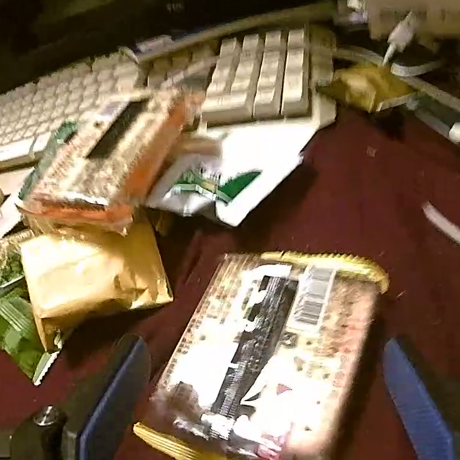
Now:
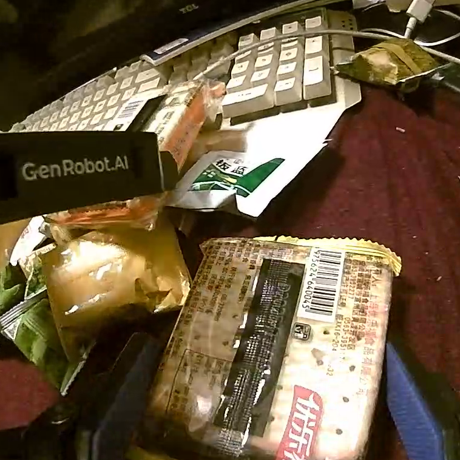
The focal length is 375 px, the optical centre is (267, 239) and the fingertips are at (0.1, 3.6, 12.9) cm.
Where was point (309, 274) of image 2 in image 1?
[302, 289]
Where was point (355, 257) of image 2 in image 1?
[344, 275]
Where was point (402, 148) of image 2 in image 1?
[372, 170]
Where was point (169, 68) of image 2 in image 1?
[149, 65]
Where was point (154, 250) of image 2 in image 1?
[132, 248]
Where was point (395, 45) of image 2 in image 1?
[374, 71]
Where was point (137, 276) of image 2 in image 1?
[117, 273]
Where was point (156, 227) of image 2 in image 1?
[133, 229]
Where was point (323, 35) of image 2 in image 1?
[304, 51]
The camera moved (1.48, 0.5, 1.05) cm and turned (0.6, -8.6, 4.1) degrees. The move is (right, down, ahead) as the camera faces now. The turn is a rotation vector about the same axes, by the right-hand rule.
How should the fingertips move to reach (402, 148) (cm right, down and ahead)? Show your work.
In image 1: (372, 170)
Lens distortion: too large to triangulate
Depth by eye: about 17.0 cm
Right of the camera: about 6.6 cm
Down from the camera: about -4.4 cm
Offset = (right, down, depth) - fingertips = (6.6, -4.4, 17.0) - (0.1, 3.6, 12.9) = (6.5, -8.0, 4.1) cm
Between the fingers? no
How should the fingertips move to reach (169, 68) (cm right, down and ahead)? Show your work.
In image 1: (149, 65)
Lens distortion: too large to triangulate
Depth by eye: about 29.2 cm
Right of the camera: about -8.4 cm
Down from the camera: about -14.8 cm
Offset = (right, down, depth) - fingertips = (-8.4, -14.8, 29.2) - (0.1, 3.6, 12.9) = (-8.5, -18.4, 16.3) cm
Between the fingers? no
